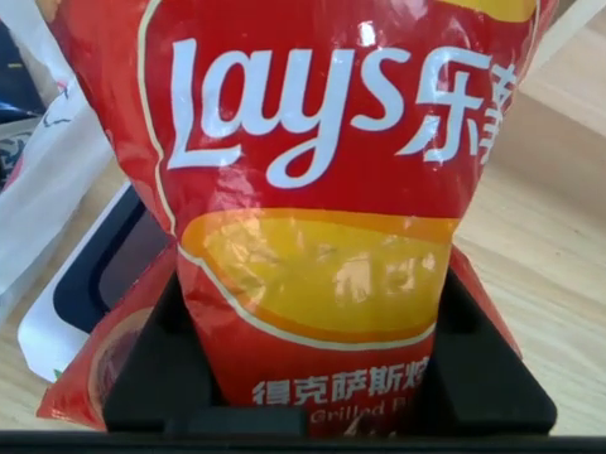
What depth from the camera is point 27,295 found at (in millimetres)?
186

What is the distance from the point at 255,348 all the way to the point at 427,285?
0.030 metres

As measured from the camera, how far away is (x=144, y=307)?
0.102m

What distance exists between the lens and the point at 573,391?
27.6cm

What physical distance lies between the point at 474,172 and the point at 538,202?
32.7 cm

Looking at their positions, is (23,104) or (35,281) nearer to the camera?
(35,281)

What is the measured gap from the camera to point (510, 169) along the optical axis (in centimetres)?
36.0

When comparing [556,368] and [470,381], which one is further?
[556,368]

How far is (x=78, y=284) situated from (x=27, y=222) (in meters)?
0.029

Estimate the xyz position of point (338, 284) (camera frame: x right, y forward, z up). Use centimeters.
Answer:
(0.5, 6.3, -0.9)

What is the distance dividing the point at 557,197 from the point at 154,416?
38.4 centimetres

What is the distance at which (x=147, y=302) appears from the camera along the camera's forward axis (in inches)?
4.05

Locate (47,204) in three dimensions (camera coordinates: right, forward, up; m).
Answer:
(-0.095, 0.148, 0.008)

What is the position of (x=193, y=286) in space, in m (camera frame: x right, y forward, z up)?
(-0.017, 0.066, -0.010)

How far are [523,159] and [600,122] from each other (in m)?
0.119

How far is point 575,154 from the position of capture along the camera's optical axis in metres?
0.399

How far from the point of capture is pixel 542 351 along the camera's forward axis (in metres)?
0.282

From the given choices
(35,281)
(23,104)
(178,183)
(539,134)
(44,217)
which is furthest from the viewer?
(539,134)

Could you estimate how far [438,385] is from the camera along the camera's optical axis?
73mm

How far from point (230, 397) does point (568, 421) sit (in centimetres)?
27.5

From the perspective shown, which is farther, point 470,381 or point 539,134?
point 539,134

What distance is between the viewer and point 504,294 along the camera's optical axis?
0.295 meters

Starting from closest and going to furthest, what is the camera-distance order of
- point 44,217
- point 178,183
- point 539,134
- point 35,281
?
point 178,183
point 44,217
point 35,281
point 539,134
